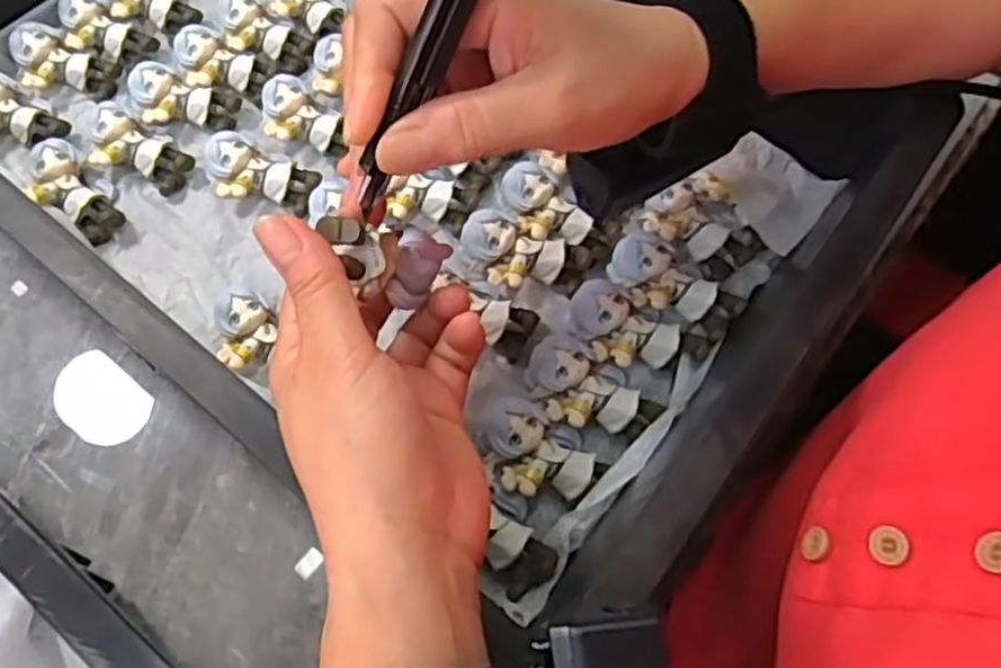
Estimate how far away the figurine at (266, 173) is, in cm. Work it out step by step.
Endpoints: (204, 151), (307, 202)
Real size ≈ 6.2 cm
Apparent size = √((307 - 204)² + (202 - 151)²) = 115 px
Focal length ≈ 800 px
Distance = focal length · real size / apparent size = 800 · 6.2 / 115 = 43.1 cm
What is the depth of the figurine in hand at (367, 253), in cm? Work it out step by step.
Endpoints: (314, 229), (435, 280)
Real size ≈ 4.8 cm
Apparent size = √((435 - 314)² + (280 - 229)²) = 131 px
Distance = focal length · real size / apparent size = 800 · 4.8 / 131 = 29.3 cm
